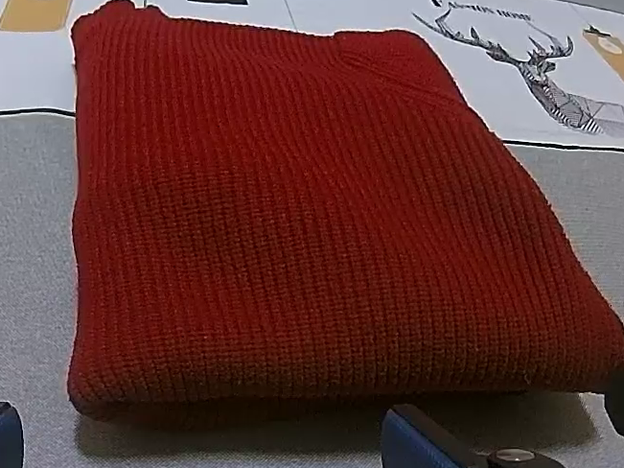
- object width the folded red sweater: 23.2 centimeters.
- the folded red sweater distance from viewpoint: 31.6 centimeters.
